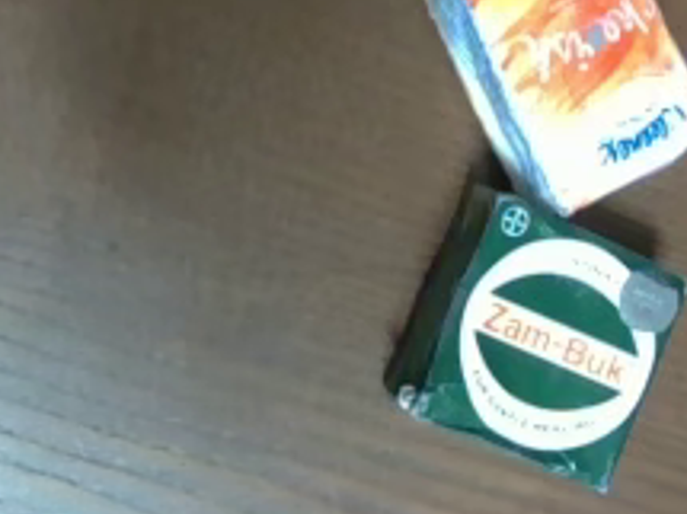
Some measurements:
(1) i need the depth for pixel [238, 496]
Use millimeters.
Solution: approx. 279 millimeters
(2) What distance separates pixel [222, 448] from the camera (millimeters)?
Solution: approx. 277 millimeters
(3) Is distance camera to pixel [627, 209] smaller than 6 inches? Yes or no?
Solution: no
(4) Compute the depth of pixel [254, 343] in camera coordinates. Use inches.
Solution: approx. 10.9 inches
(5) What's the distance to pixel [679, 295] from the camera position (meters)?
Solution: approx. 0.277 meters
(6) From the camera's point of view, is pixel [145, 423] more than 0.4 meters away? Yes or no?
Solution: no
